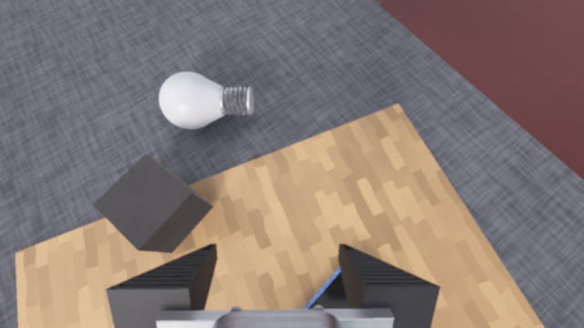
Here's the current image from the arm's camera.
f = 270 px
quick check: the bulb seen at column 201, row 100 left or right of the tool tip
left
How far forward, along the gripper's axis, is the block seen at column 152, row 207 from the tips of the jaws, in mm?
32
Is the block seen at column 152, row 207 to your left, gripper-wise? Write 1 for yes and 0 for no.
1
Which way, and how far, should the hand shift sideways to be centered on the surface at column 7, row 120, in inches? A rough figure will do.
left by 11
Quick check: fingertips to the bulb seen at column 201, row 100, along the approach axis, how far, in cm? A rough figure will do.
10
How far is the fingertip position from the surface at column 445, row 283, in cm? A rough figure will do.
14
